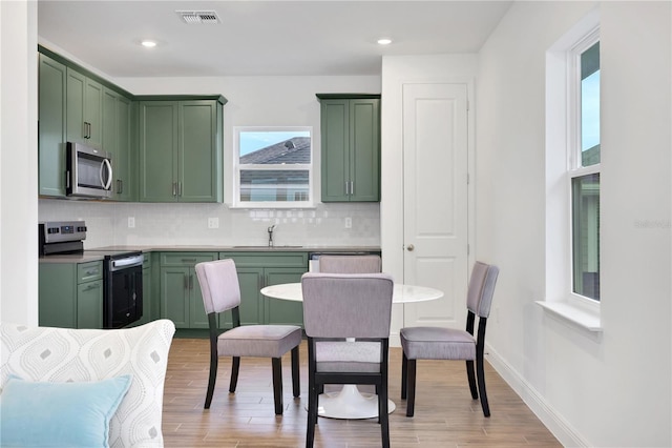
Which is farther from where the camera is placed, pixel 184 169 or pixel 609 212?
pixel 184 169

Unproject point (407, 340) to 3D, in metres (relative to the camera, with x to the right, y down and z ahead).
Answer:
(0.43, 0.70, 3.14)

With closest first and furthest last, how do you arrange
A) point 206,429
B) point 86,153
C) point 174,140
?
point 206,429 → point 86,153 → point 174,140

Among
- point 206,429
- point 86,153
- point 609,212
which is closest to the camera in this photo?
point 609,212

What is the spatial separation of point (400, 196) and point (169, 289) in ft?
8.11

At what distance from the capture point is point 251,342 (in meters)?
3.16

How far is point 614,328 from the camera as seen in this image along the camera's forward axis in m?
2.23

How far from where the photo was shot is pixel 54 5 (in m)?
3.75

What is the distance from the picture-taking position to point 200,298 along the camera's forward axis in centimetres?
522

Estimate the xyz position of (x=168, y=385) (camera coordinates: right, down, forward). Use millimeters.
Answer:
(-1199, 1154, 3736)

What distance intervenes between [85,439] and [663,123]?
213 cm

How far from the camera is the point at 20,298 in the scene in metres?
2.66

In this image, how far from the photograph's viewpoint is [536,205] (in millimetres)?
3260

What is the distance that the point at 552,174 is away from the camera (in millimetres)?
3074

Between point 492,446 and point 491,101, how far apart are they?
274cm

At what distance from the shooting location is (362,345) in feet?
8.93

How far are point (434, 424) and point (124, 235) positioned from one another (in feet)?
13.7

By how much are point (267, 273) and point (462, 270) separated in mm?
1889

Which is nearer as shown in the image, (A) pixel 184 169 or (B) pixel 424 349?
(B) pixel 424 349

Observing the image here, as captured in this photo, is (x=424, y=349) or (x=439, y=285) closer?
(x=424, y=349)

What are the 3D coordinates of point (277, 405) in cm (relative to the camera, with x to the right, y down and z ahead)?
(-35, 110, 317)

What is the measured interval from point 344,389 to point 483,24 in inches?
117

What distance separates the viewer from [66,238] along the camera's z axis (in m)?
4.43
